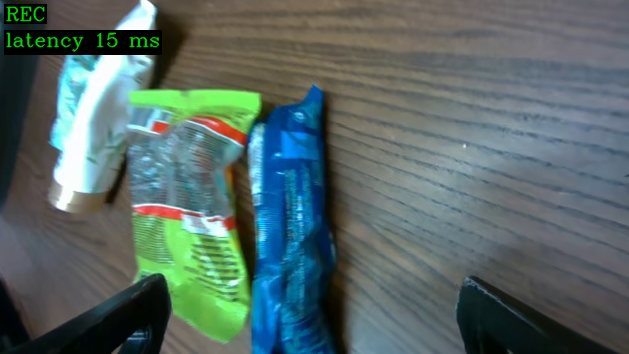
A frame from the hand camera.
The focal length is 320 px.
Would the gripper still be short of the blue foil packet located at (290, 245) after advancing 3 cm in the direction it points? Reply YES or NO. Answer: YES
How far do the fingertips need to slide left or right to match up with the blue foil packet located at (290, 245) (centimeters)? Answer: left 1.1 cm
